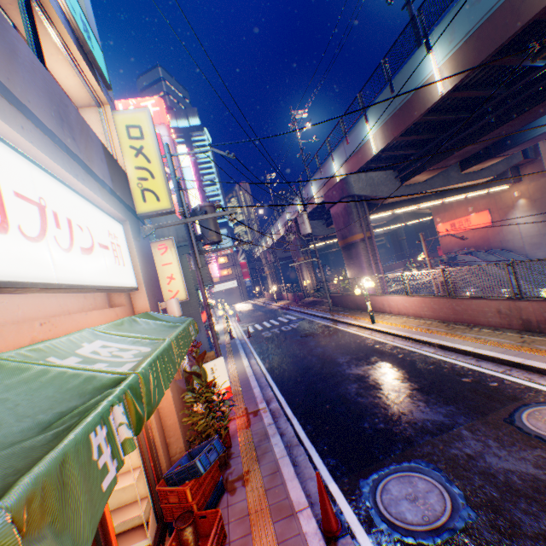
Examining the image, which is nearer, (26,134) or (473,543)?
(26,134)

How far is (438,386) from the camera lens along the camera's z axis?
23.3 feet

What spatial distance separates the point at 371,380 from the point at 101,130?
32.0 feet

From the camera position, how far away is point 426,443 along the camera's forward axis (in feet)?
17.2

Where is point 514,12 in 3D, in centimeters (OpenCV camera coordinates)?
(769, -832, 871)

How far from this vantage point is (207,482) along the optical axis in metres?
4.66

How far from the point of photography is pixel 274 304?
37.6 meters

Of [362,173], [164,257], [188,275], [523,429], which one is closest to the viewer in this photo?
[523,429]

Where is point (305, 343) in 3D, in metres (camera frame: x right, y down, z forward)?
(1.74, 3.73, 14.46)

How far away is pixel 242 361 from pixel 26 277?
11.9m

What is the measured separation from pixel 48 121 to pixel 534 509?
766 centimetres

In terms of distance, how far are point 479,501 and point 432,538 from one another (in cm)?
95

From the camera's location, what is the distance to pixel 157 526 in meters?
4.61

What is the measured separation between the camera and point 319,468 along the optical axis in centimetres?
529

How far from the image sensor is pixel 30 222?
2463 mm

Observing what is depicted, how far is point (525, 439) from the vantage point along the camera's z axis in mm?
4730

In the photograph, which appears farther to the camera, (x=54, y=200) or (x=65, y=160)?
(x=65, y=160)

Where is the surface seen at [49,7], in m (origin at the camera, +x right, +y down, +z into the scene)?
(-3.38, -4.01, 4.12)

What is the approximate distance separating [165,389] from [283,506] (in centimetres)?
363

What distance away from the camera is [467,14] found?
9.98 m

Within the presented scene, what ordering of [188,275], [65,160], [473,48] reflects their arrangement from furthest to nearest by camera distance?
[188,275], [473,48], [65,160]

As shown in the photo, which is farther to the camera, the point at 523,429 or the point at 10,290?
the point at 523,429

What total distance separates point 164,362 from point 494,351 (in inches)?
358
